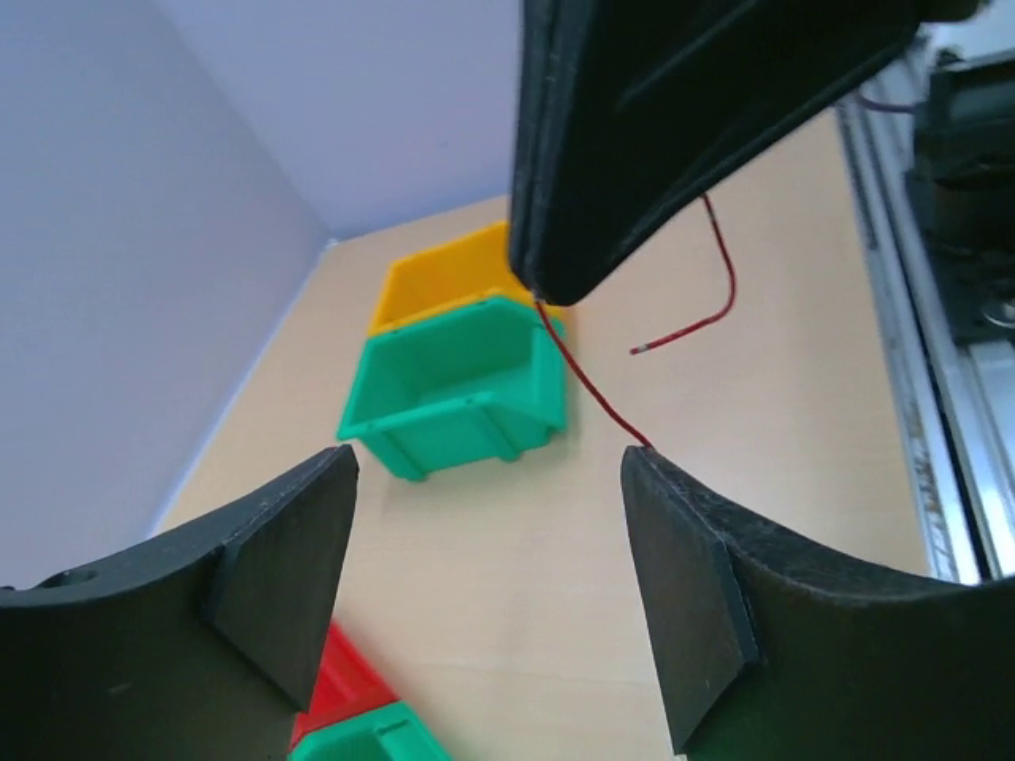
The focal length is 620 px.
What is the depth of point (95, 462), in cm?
63.0
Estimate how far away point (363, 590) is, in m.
0.49
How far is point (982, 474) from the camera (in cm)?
35.4
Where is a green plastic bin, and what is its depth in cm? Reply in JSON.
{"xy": [484, 365], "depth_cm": 58.7}
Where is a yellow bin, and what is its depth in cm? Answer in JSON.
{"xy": [435, 281], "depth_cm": 66.1}
